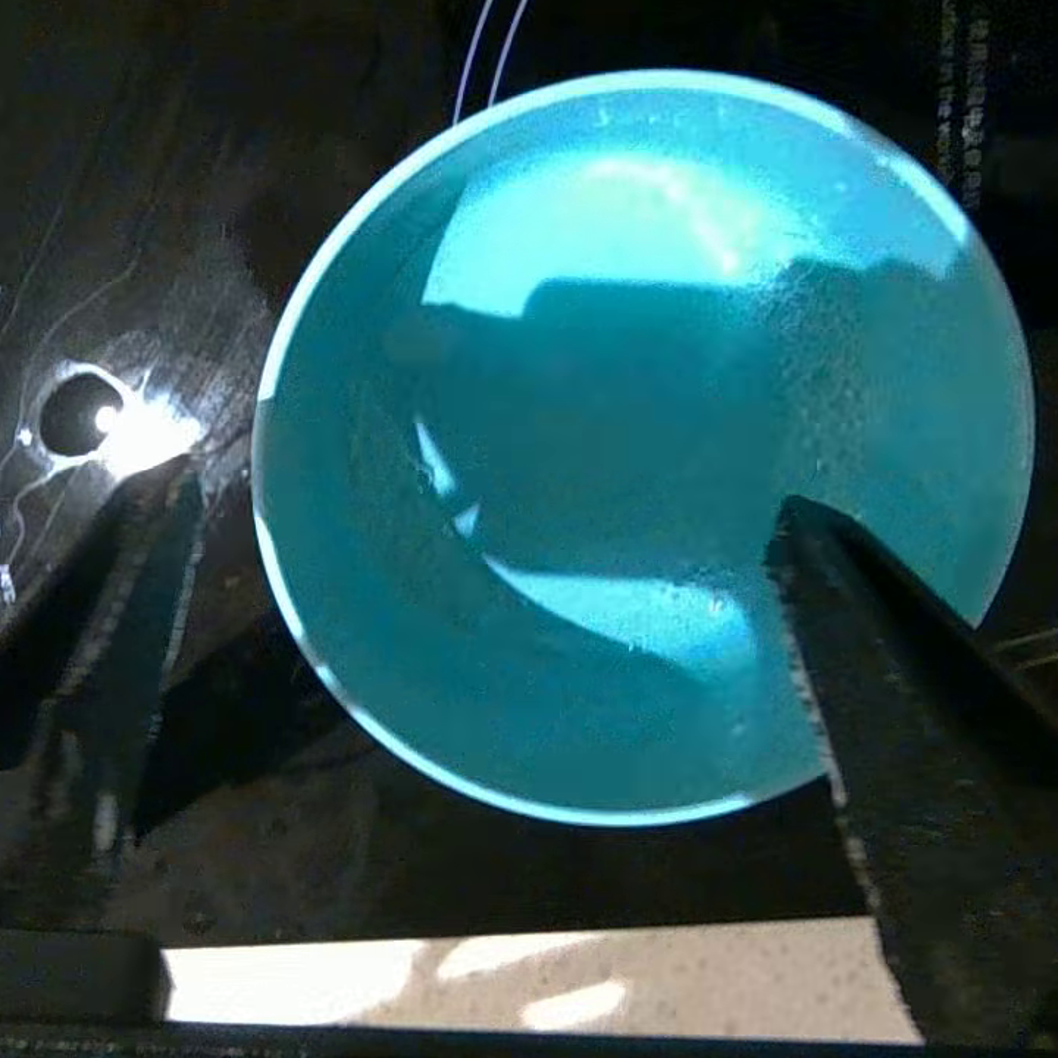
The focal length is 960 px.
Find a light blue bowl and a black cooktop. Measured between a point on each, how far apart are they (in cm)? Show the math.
Light blue bowl: at (651, 321), depth ≈ 17.7 cm
Black cooktop: at (5, 200), depth ≈ 18.5 cm
Gap across the image ≈ 12.6 cm
Depth gap = 18.5 - 17.7 = 0.8 cm
Distance = √(gap across the image² + depth gap²) = √(12.6² + 0.8²) = 12.6 cm
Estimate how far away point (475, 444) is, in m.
0.19
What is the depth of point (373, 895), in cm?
23.1
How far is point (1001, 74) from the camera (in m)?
0.17
